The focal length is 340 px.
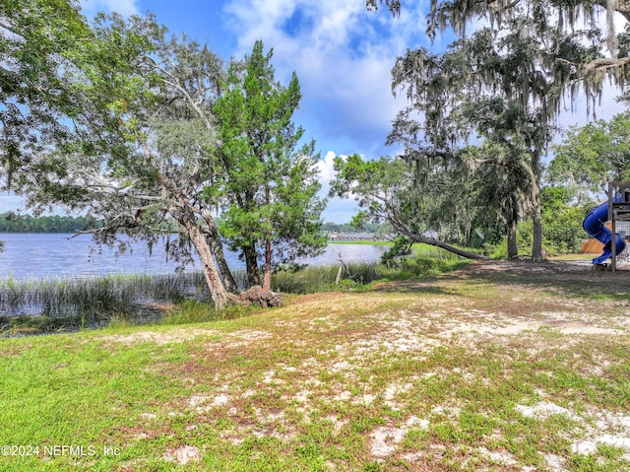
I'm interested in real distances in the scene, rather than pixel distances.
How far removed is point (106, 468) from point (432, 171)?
16.8 meters

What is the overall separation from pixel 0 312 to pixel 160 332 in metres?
8.01

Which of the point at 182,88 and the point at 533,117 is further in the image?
the point at 533,117

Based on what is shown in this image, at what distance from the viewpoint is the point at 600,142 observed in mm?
22297

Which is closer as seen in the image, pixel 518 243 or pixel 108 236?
pixel 108 236

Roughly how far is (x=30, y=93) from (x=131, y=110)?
6.33 ft

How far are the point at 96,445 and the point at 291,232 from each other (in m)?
8.61

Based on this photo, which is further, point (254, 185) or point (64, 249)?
point (64, 249)

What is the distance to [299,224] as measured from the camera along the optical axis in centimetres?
1059

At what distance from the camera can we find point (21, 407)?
2.78 metres

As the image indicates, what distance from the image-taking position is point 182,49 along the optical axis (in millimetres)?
11469

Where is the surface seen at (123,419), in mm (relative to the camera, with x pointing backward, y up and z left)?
(-2629, -1434, 1500)

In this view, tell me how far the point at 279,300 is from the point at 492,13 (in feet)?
34.8

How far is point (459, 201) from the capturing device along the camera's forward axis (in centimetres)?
1686

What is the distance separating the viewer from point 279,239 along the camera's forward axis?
37.7 ft

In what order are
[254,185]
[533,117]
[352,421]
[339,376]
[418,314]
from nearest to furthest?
[352,421] < [339,376] < [418,314] < [254,185] < [533,117]

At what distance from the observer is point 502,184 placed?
51.0 feet

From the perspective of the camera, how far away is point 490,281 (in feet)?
34.7

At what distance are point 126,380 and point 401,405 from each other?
2669mm

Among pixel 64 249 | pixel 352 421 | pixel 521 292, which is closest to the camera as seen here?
pixel 352 421

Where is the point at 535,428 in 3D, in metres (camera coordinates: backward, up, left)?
(-2.43, -1.39, -1.59)

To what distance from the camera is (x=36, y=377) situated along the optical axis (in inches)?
134

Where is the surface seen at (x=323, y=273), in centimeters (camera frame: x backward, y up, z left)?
(-1677, -187, -42)
